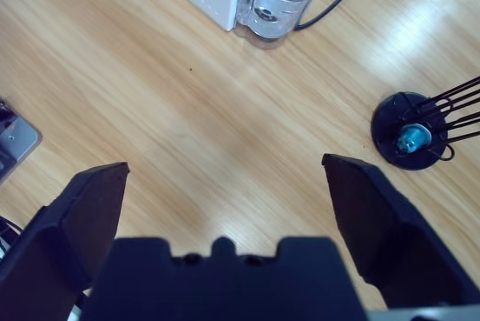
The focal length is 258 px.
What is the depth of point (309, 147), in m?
0.354
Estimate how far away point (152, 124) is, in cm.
34.2
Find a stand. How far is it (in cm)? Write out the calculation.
Location: (386, 124)
Endpoints: (430, 97), (445, 160)
Apparent span = √((445 − 430)² + (160 − 97)²) = 65 px
Physical span ≈ 9.2 cm
Depth = focal length × physical span ÷ apparent span = 258 × 9.2 ÷ 65 = 36.5 cm
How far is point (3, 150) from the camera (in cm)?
31.2
